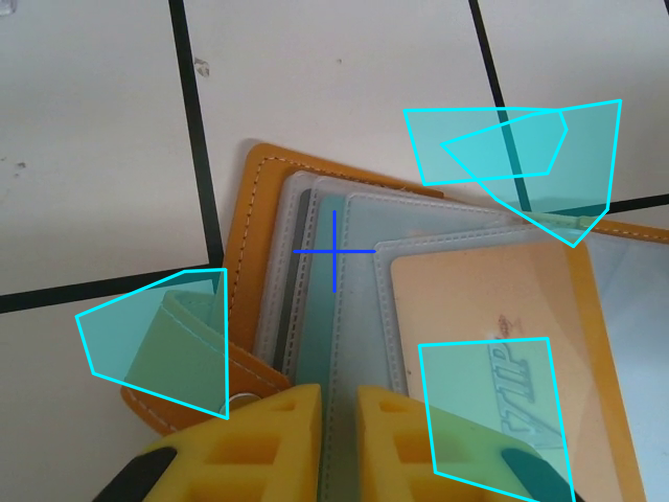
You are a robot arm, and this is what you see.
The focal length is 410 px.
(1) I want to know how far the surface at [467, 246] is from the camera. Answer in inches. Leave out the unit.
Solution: 4.2
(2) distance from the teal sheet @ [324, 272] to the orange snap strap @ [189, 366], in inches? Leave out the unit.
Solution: 1.4
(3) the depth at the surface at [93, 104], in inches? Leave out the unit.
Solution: 4.1
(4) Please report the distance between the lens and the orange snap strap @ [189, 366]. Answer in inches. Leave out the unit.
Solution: 3.2
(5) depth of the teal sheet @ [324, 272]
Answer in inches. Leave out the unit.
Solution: 3.9
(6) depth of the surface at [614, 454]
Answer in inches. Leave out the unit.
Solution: 3.9
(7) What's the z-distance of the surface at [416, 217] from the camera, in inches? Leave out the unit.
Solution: 4.2
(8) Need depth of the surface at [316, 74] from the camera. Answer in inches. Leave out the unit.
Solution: 4.8
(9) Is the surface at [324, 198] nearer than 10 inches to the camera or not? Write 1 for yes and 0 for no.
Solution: 1
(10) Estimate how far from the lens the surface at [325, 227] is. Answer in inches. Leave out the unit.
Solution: 4.0
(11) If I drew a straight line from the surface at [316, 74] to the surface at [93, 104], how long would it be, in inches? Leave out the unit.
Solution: 2.4
